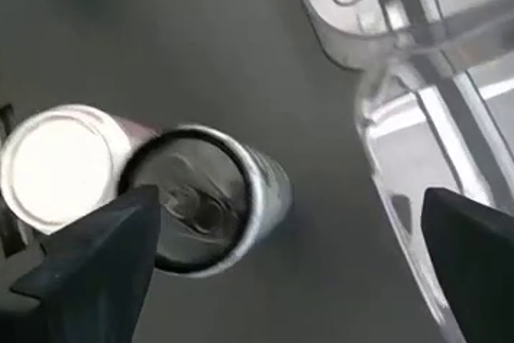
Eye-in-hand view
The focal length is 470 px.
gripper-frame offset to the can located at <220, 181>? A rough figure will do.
22 mm to the left, 33 mm down and 70 mm forward
